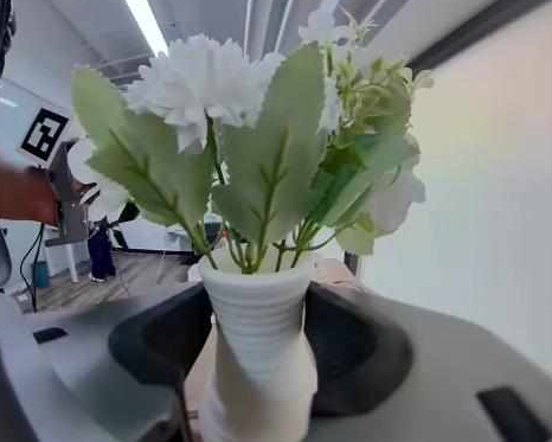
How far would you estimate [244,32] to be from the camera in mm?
1438

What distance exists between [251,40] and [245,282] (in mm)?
1187

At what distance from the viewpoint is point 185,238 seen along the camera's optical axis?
8.901ft

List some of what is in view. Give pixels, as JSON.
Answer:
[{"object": "white ribbed vase", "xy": [255, 370]}, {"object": "white flowers", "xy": [200, 88]}]

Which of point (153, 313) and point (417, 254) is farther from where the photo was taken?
point (417, 254)

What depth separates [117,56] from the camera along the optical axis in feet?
4.335

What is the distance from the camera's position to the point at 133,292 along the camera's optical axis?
5.695 ft

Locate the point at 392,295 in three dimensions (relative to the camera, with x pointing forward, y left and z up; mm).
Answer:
(966, -693, -457)

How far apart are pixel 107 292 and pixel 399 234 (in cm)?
290.5

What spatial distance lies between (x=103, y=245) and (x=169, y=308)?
113.07 inches

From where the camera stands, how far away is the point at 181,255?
2.806 meters

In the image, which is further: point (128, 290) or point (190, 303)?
point (128, 290)

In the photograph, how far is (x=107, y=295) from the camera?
1.551 m

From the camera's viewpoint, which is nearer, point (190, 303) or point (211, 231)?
point (190, 303)

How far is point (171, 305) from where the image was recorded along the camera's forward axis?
66 millimetres

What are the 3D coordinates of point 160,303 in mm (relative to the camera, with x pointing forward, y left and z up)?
(64, 46, -36)

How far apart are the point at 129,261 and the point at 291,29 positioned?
3401 mm

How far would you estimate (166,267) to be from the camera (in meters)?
2.391
